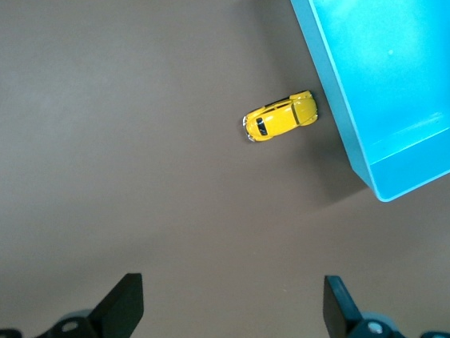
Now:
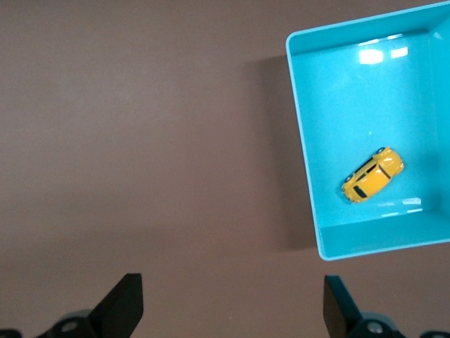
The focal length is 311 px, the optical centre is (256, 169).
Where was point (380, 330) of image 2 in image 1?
on the gripper
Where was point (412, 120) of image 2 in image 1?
[433, 25]
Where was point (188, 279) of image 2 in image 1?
[231, 266]
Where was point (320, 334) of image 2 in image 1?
[379, 278]
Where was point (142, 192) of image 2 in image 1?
[155, 188]
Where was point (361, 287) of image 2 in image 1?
[411, 219]
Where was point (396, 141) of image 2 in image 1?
[420, 54]
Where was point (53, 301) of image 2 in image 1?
hidden
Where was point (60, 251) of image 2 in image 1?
[79, 279]
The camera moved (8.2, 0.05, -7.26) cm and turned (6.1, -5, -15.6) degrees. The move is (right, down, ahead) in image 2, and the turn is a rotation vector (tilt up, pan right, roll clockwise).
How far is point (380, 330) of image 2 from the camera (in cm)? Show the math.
Match in image 1: it moves with the camera, so can't triangulate
Depth by eye ≈ 10.2 cm
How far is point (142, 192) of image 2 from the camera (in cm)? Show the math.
Match in image 1: (155, 188)
Lens distortion: small
Without the rotation = (155, 188) rotated by (-6.1, 5, 15.6) degrees = (178, 196)
Disparity in x = 178 - 142 = 36 px
Pixels from centre = 178 - 256 = -78 px
Depth = (focal length * move right - pixels from centre * move ahead) / disparity = (311 * 8.2 - (-78) * (-7.26)) / 36 = (2550.2 - 566.28) / 36 = 1983.92 / 36 = 55.1 cm
